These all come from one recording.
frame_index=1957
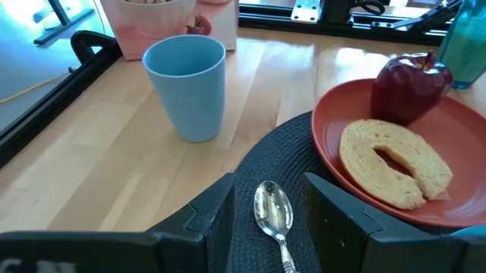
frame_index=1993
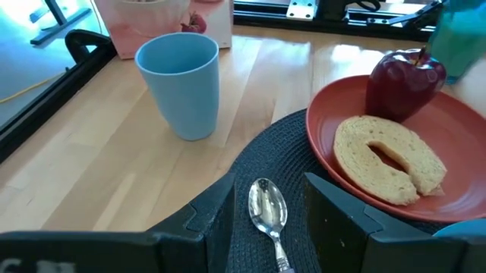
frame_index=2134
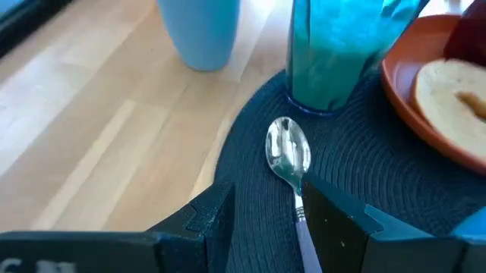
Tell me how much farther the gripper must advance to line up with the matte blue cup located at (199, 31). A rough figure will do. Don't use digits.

Thirteen centimetres.

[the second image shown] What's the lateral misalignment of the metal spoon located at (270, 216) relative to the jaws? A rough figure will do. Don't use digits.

Right: one centimetre.

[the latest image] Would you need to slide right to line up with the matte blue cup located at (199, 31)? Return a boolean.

False

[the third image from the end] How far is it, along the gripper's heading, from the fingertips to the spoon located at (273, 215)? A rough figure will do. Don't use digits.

Eight centimetres.

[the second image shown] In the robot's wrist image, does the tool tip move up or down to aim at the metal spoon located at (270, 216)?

Down.

